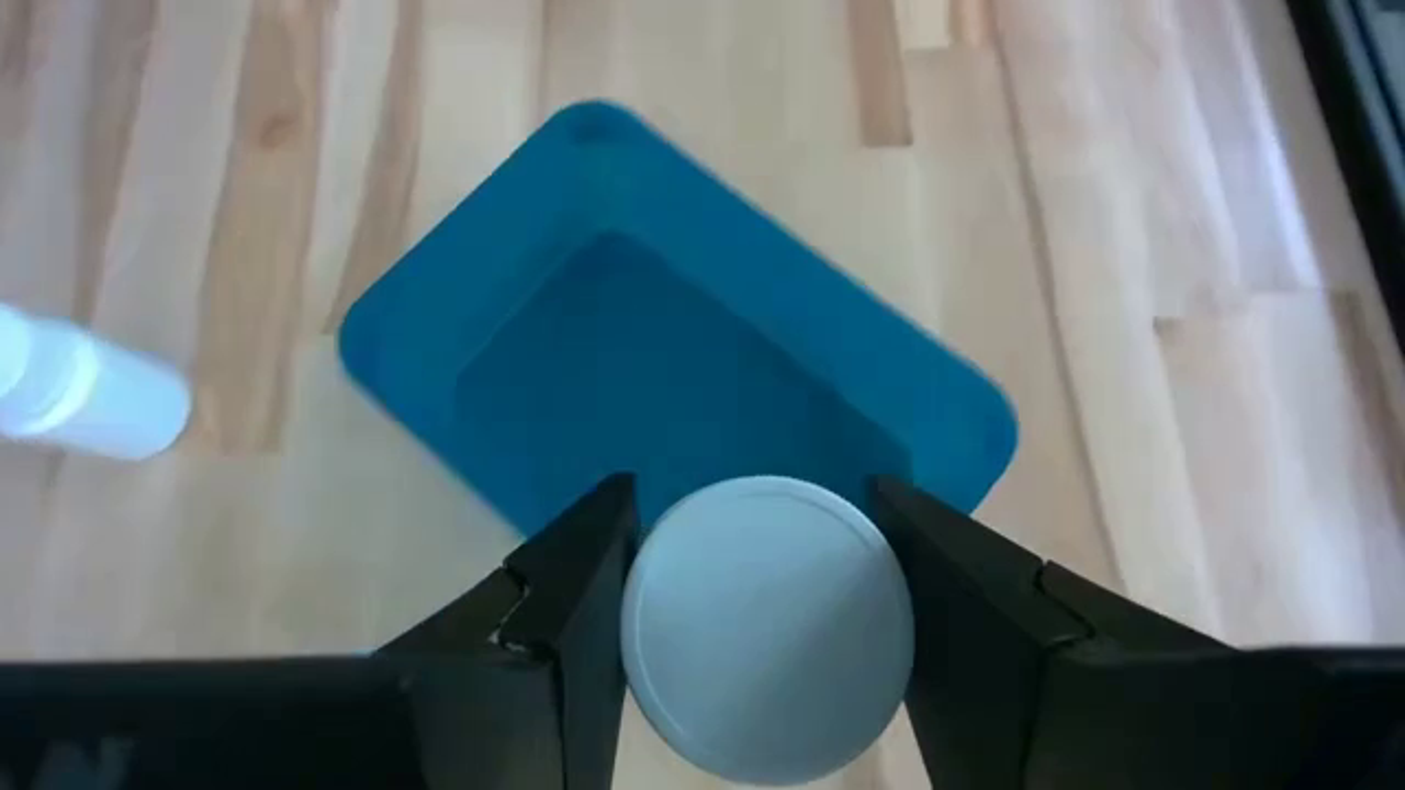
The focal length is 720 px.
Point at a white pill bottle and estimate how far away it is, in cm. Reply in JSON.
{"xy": [95, 398], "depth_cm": 23.9}
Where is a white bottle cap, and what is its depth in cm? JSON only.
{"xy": [769, 604], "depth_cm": 8.4}
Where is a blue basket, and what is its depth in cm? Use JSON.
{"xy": [607, 330], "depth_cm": 29.1}
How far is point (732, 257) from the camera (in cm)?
26.7
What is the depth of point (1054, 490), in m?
0.27
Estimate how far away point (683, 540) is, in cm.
8.5
